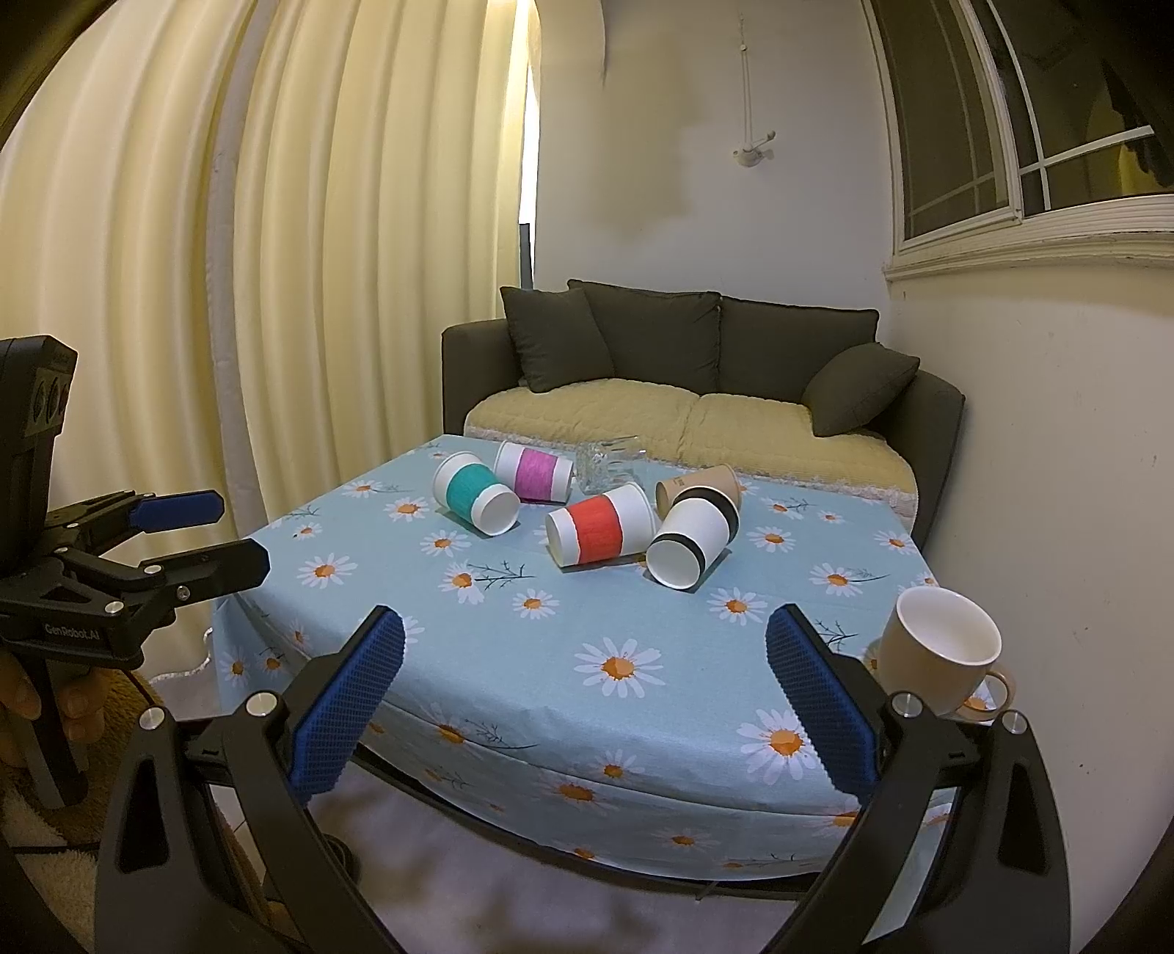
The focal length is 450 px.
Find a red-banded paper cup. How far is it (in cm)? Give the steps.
Location: (613, 525)
Opposite edges: (590, 498), (612, 557)
Apparent size = sqrt((612 - 590)**2 + (557 - 498)**2) = 63 px
True size ~ 6.0 cm
Distance = focal length * true size / apparent size = 450 * 6.0 / 63 = 42.9 cm
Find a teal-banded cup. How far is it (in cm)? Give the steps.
Location: (467, 485)
Opposite edges: (441, 463), (509, 528)
Apparent size = sqrt((509 - 441)**2 + (528 - 463)**2) = 94 px
True size ~ 10.9 cm
Distance = focal length * true size / apparent size = 450 * 10.9 / 94 = 52.2 cm
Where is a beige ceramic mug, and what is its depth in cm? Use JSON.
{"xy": [939, 643], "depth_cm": 23.4}
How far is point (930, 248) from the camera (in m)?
0.83
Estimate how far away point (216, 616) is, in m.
0.40
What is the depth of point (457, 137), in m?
1.15
